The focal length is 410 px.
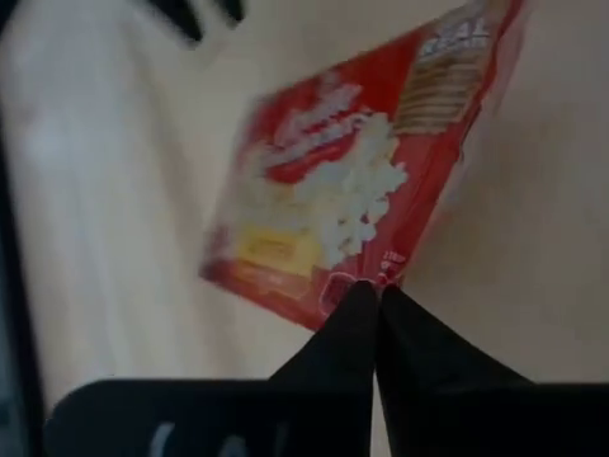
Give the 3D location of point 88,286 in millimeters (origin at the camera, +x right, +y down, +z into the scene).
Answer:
(-175, 47, 349)

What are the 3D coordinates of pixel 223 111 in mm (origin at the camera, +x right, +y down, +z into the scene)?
(-47, -69, 246)

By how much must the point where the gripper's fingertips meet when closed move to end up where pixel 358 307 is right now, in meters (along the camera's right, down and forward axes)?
(-0.008, -0.003, -0.022)

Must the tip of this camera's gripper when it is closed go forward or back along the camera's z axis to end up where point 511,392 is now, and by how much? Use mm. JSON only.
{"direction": "back", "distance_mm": 71}

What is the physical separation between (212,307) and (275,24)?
163mm

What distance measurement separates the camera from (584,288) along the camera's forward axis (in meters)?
0.124

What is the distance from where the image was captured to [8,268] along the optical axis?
0.446 metres

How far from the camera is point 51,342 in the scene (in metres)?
0.388

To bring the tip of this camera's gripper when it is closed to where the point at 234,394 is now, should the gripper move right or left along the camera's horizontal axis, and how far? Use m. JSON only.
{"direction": "left", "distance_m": 0.026}

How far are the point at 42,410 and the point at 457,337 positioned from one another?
17.35 inches

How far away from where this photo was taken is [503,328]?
139 millimetres

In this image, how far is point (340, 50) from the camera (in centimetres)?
19.3

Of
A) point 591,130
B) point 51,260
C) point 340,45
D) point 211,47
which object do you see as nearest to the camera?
point 591,130

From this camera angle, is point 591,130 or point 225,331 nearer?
point 591,130

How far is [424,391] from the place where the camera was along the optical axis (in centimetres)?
6.0

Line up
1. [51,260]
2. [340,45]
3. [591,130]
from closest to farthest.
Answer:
[591,130] → [340,45] → [51,260]

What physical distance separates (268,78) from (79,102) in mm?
230

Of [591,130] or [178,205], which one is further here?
[178,205]

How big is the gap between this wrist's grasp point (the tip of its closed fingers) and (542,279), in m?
0.065

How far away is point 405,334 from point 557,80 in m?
0.110

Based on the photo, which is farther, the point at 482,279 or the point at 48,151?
the point at 48,151

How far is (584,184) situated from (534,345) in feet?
0.184

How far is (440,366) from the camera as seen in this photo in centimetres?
6.1

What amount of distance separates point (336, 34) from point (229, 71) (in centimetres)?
7.8

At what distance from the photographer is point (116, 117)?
0.329 meters

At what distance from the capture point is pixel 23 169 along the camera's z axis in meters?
0.452

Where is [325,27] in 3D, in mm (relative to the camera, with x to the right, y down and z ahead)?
(10, -97, 199)
